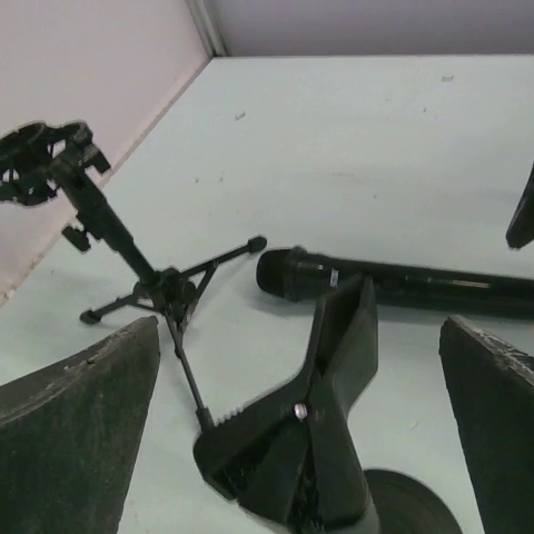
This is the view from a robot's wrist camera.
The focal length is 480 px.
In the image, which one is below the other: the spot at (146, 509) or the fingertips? The spot at (146, 509).
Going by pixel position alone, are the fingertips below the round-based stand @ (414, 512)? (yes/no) No.
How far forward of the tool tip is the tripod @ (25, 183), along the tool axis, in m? 0.172
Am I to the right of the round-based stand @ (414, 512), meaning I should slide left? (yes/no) No.
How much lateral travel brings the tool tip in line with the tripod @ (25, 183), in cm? left 18.9
